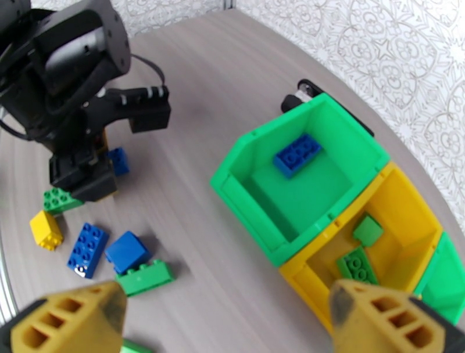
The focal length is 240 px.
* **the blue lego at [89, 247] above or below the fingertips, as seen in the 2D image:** above
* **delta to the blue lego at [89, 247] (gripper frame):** left: 16.5 cm, then down: 9.6 cm, then forward: 11.8 cm
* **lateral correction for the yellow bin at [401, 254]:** right
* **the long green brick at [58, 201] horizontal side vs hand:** left
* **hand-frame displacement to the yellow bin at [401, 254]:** right: 22.9 cm, then down: 12.1 cm, then forward: 11.6 cm
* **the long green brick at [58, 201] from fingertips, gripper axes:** left: 23.4 cm, then down: 6.5 cm, then forward: 16.3 cm
